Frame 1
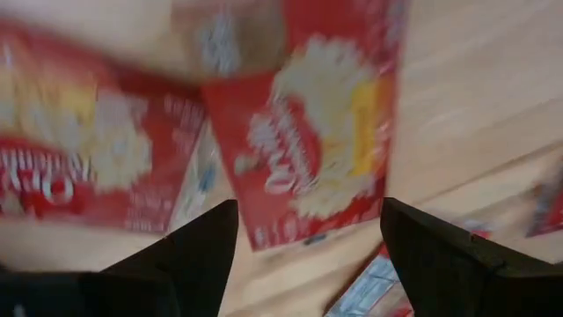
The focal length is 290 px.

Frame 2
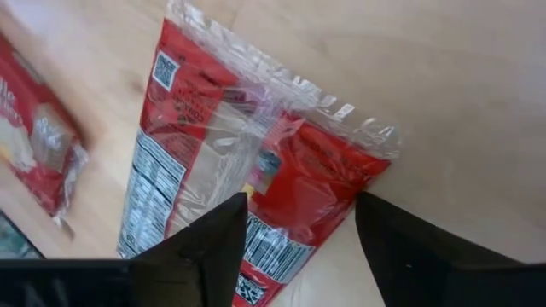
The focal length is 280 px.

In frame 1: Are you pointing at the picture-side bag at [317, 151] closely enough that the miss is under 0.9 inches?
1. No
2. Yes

2

